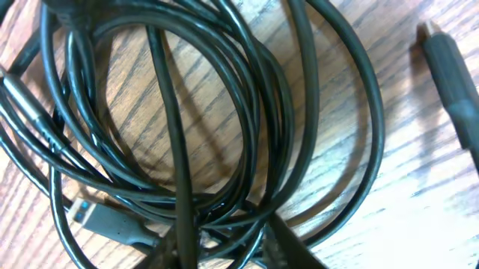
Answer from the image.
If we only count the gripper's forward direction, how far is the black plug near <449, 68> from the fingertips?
About 0.5 centimetres, forward only.

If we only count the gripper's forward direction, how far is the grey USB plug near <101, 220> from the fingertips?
About 2.4 centimetres, forward only.

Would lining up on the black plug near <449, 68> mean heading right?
yes

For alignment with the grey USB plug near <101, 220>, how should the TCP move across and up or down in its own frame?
Move 7.2 centimetres to the left and 2.4 centimetres down.

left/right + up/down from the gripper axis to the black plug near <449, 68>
The alignment correction needed for the black plug near <449, 68> in the end effector's frame is 6.6 centimetres to the right and 5.8 centimetres up.

